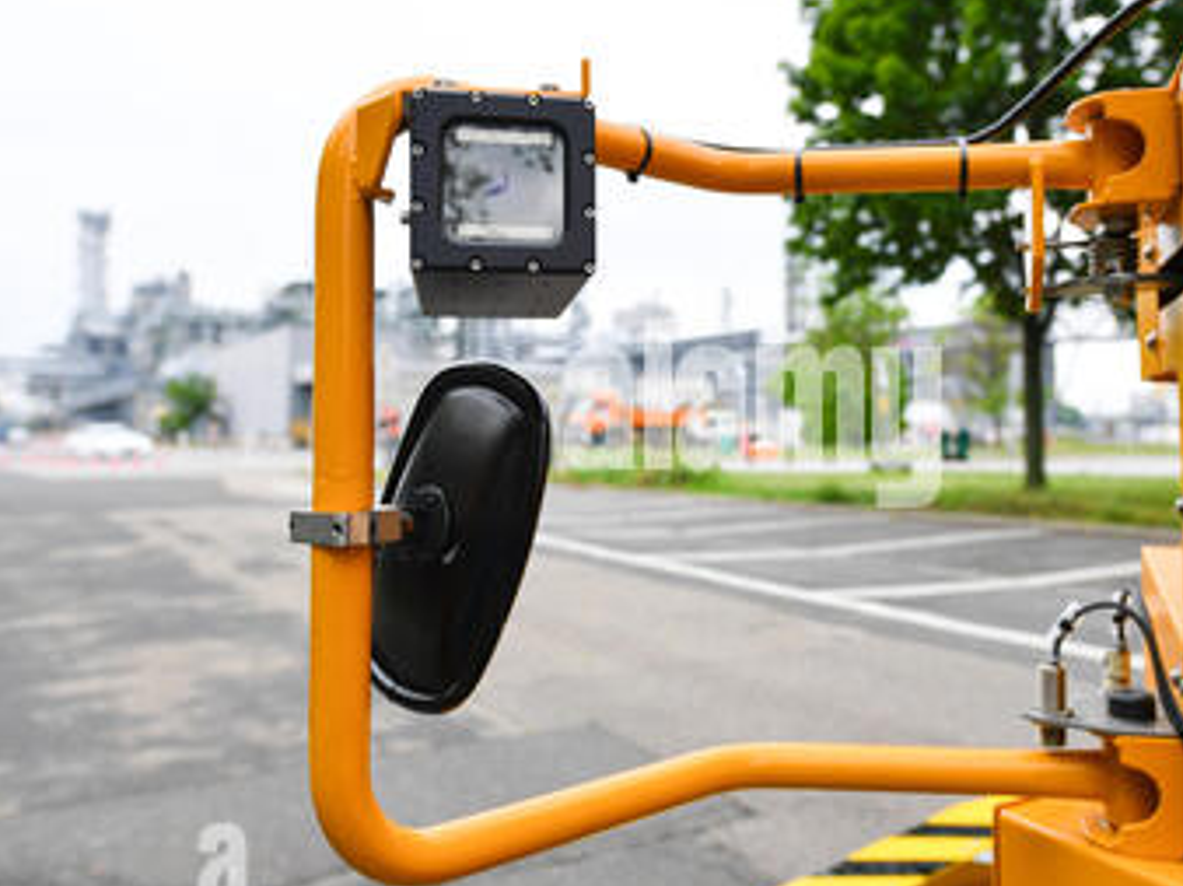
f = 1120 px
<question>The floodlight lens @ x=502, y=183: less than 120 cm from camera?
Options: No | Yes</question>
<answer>Yes</answer>
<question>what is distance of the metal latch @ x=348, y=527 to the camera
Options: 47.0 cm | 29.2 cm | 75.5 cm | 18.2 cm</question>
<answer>75.5 cm</answer>
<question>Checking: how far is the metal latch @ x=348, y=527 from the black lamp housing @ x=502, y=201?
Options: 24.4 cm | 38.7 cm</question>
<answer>24.4 cm</answer>
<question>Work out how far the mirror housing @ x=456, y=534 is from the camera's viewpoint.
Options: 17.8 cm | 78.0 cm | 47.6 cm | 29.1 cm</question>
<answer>78.0 cm</answer>
